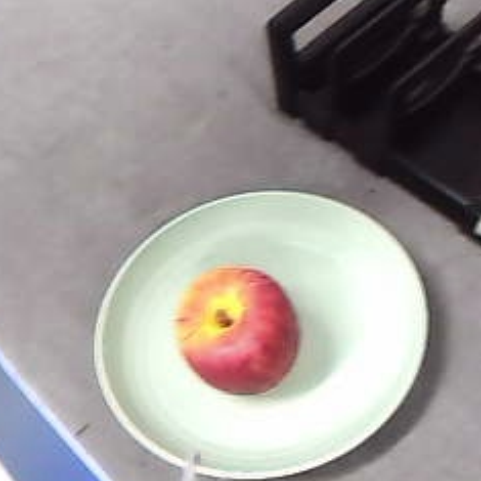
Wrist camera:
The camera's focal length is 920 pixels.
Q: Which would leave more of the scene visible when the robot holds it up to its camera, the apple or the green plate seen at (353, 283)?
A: the apple
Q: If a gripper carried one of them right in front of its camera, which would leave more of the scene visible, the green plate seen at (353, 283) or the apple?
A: the apple
